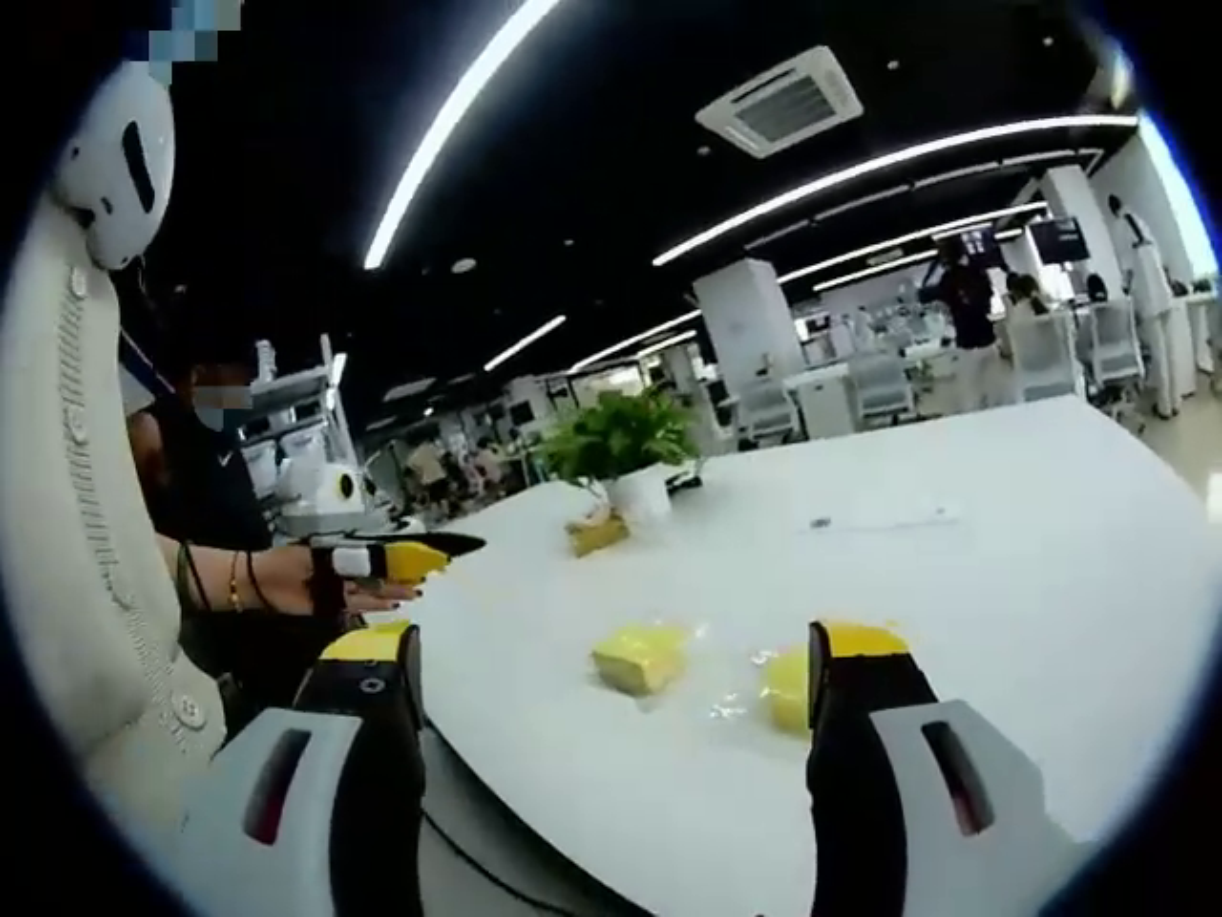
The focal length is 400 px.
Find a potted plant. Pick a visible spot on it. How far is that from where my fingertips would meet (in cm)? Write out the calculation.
Where the fingertips would meet: at (647, 616), depth ≈ 12.8 cm
Potted plant: at (613, 444), depth ≈ 82.9 cm
Ahead = object depth − fingertip depth = 82.9 − 12.8 = 70.1 cm
Right of the fingertips ≈ -1.1 cm
Down from the fingertips ≈ -7.2 cm
Distance = √(ahead² + right² + down²) = √(70.1² + (-1.1)² + (-7.2)²) = 70.5 cm
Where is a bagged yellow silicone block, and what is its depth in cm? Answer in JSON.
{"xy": [638, 660], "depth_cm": 37.3}
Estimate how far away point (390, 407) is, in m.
5.263
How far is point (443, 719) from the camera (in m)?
0.387
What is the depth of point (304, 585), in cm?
25.5
